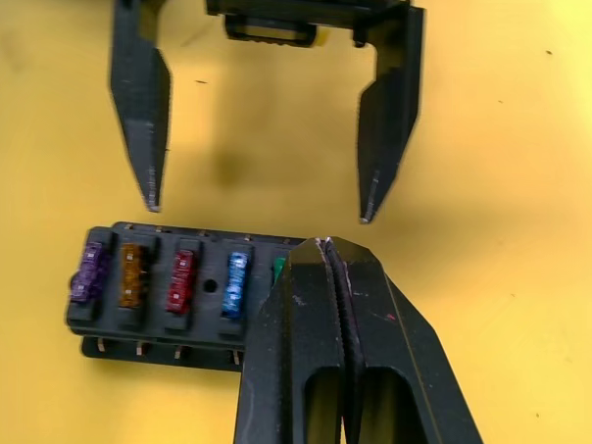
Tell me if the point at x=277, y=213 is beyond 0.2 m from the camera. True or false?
false
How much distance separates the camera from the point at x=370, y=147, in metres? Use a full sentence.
Relative to the camera, the point at x=370, y=147 sits at a depth of 0.132 m.
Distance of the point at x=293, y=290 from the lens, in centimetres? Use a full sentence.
The point at x=293, y=290 is at a depth of 7.0 cm.
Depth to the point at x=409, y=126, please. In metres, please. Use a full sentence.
In camera coordinates, the point at x=409, y=126 has a depth of 0.127 m.
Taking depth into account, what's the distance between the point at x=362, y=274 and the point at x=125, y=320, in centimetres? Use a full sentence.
The estimated distance from the point at x=125, y=320 to the point at x=362, y=274 is 9.0 cm.
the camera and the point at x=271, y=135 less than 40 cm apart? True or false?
true
